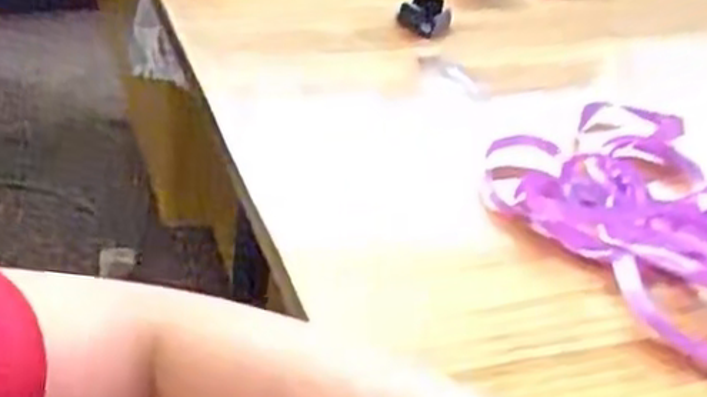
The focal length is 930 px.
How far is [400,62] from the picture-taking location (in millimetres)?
658

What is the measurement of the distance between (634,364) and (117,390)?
0.767 ft

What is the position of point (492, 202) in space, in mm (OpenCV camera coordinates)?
(75, 1, 519)

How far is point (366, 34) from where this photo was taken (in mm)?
671

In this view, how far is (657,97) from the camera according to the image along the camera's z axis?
0.696 metres

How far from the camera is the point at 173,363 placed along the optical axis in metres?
0.307

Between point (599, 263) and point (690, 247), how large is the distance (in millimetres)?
44

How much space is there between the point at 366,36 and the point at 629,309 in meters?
0.299

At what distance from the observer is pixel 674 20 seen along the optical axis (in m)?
0.782

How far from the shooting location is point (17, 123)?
1.999 meters

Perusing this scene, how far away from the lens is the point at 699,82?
693mm

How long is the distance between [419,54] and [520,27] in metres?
0.098

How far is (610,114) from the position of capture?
59.7 centimetres

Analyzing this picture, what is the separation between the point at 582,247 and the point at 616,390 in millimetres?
84

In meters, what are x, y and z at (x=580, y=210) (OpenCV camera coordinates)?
(0.115, 0.005, 0.492)

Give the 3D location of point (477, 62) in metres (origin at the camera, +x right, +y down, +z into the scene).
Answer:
(0.089, -0.099, 0.678)

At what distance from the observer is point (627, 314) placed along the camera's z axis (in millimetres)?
451
